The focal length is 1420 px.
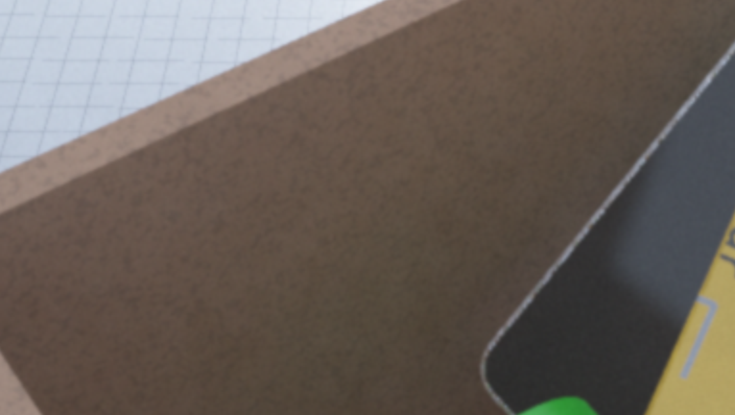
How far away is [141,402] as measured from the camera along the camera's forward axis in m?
0.340

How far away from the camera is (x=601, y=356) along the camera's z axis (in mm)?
370

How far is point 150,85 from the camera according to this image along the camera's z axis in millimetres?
631

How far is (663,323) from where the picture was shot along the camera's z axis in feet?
1.184

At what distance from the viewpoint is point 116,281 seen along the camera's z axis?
30.9cm

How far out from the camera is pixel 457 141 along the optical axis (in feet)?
1.143
